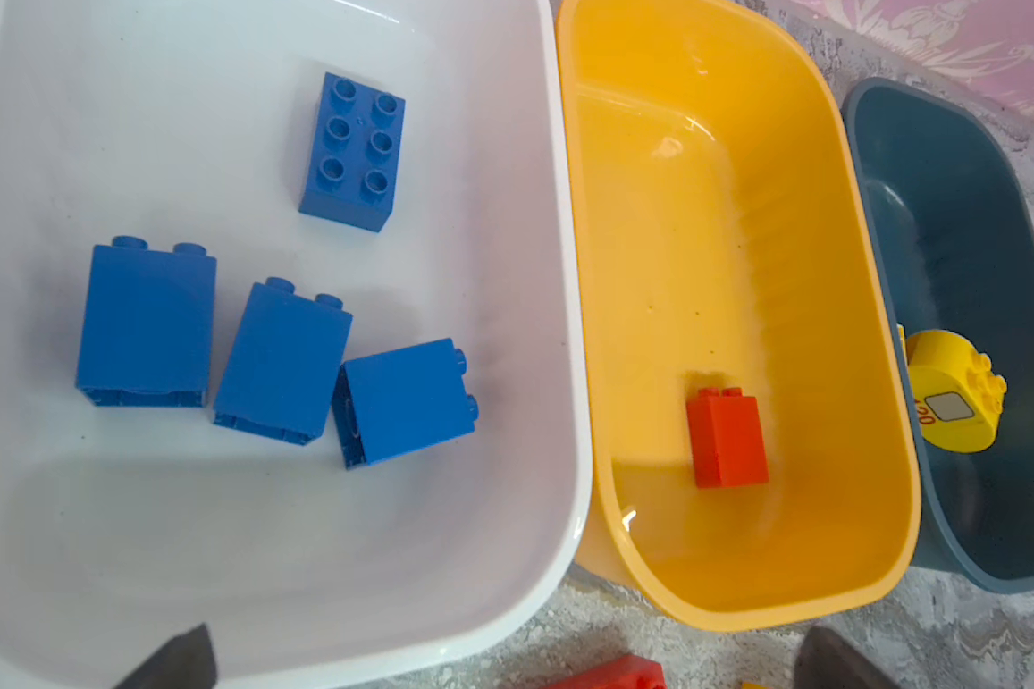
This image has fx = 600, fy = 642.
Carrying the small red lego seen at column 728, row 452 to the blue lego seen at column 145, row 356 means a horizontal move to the left in the frame.
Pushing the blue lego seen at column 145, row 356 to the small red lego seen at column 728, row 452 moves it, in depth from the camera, farther
